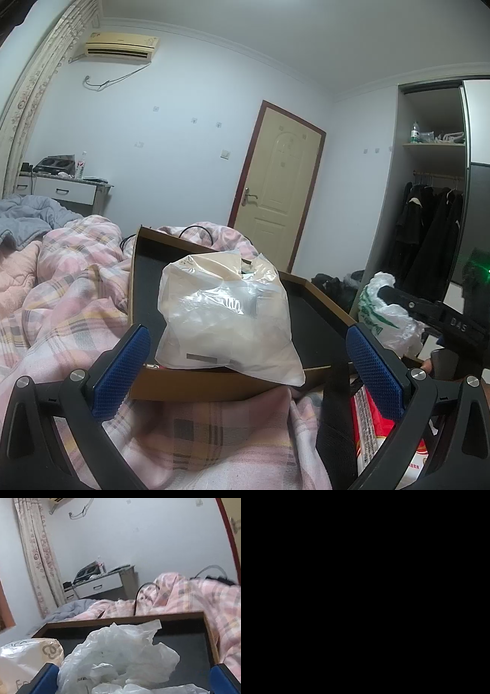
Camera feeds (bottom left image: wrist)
Looking through the camera, the spot at pixel (23, 557) is about 1.85 metres away.
In this image, the depth of the spot at pixel (6, 576) is roughly 1.62 metres.
In camera coordinates, the spot at pixel (202, 598) has a depth of 0.41 metres.
Looking through the camera, the spot at pixel (101, 636) is about 0.12 metres away.
The estimated depth of the spot at pixel (155, 513) from the camera is 2.00 metres.
Looking through the camera, the spot at pixel (30, 614) is about 1.79 metres away.
The segment joining the spot at pixel (202, 598) and the spot at pixel (23, 557) has a length of 2.00 metres.
